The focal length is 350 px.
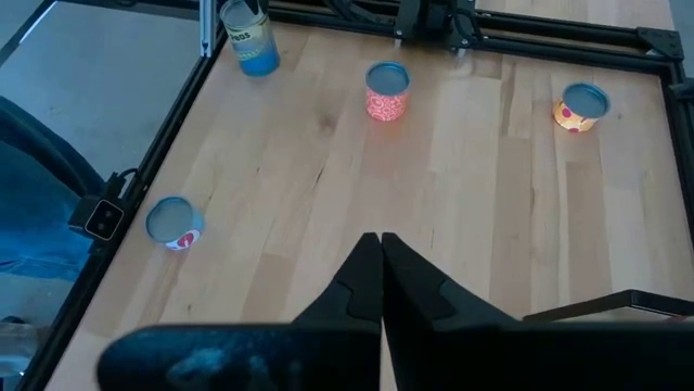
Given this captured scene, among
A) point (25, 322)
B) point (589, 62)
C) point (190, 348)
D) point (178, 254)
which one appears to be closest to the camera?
point (190, 348)

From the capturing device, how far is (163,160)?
521mm

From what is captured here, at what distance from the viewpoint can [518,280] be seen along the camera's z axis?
16.67 inches

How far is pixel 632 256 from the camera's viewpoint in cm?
43.1

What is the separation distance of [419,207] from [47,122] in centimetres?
188.6

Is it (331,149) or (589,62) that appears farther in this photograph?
(589,62)

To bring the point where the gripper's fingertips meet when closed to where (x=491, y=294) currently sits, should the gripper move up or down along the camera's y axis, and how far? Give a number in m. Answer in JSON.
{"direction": "down", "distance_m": 0.102}

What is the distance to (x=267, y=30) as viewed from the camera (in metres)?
0.522

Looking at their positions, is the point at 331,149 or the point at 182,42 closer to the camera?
the point at 331,149

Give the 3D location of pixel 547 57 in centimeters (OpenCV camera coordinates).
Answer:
(33.1, -22.3, 57.2)

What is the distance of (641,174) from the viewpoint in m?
0.480

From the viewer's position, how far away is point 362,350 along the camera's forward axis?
0.111 feet

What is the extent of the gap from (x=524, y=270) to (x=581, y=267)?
71 millimetres

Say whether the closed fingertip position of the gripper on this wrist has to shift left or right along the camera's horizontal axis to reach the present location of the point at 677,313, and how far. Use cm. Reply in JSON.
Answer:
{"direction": "right", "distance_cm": 21.2}

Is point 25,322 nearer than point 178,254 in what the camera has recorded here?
No

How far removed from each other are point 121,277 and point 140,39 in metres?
1.826

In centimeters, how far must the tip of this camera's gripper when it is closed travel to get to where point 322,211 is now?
36.4

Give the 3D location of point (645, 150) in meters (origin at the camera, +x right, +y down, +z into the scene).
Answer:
(0.428, -0.061, 0.496)

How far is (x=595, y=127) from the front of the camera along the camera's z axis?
0.515 m

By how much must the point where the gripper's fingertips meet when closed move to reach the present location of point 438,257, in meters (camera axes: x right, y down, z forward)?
(0.106, 0.062, 0.330)

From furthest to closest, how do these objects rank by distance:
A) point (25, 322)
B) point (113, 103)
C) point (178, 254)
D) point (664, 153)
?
point (113, 103), point (25, 322), point (664, 153), point (178, 254)

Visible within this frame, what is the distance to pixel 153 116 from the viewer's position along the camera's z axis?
1594mm

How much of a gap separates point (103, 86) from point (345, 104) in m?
1.676

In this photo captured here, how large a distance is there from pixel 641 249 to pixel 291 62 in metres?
0.566

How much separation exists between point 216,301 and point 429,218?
0.287 m

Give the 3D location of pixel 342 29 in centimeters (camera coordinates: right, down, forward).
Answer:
(-0.6, -28.8, 61.9)

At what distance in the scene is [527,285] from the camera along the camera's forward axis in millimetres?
421
